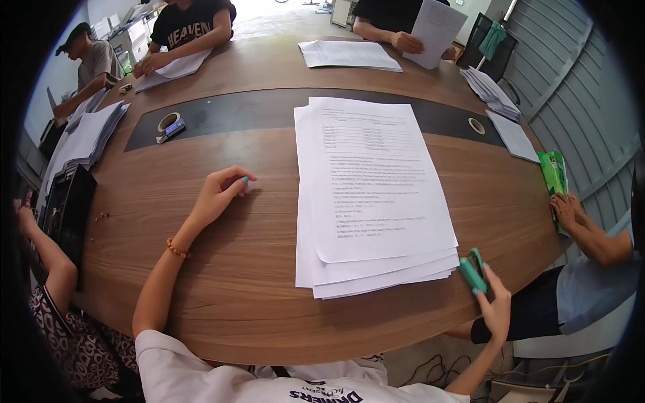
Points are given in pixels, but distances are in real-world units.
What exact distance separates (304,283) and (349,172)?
16.5 centimetres

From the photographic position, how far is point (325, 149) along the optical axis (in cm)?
31.3

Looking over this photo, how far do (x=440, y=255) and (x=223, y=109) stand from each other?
526 mm

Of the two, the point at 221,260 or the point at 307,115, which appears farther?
the point at 307,115

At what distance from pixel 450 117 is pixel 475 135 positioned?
0.321ft

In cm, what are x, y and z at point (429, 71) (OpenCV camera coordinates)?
(40.2, -54.1, 65.2)

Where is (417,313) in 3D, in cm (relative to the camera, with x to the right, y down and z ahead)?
(13.7, 17.3, 27.6)

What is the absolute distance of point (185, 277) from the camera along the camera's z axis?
0.856 ft

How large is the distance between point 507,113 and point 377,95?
68.8cm

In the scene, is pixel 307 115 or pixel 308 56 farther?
pixel 308 56

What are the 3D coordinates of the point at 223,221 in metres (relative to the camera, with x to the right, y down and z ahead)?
(-0.177, 0.028, 0.309)

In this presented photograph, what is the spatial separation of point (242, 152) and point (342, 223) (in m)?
0.24

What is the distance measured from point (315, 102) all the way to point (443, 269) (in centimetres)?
35.2

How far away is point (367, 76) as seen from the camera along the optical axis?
0.53 meters

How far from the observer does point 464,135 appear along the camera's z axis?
1.613ft

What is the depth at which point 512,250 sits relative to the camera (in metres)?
0.32

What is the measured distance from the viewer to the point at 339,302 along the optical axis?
10.89 inches

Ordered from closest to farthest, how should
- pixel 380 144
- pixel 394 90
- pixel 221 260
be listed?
pixel 221 260 → pixel 380 144 → pixel 394 90

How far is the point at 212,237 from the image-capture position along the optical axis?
29.6cm

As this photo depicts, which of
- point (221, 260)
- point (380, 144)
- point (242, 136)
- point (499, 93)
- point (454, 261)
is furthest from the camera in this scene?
point (499, 93)

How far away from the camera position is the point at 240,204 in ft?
1.06

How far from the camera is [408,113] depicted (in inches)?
14.53
